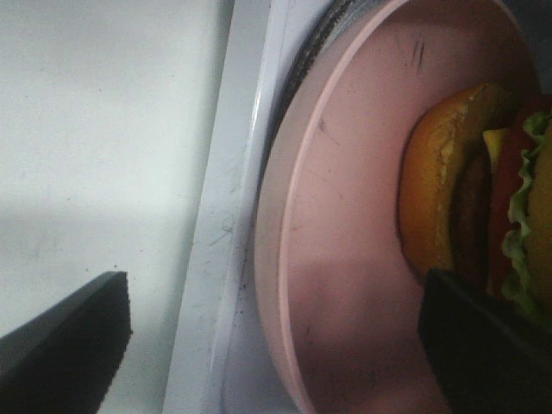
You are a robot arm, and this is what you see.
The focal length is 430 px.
Q: Between the burger at column 465, row 199 and the image centre, which has the larger pixel x-coordinate, the object or the centre?
A: the object
Q: Coming at the burger at column 465, row 199 from the side opposite the gripper: is that from the right or left in the image?
A: right
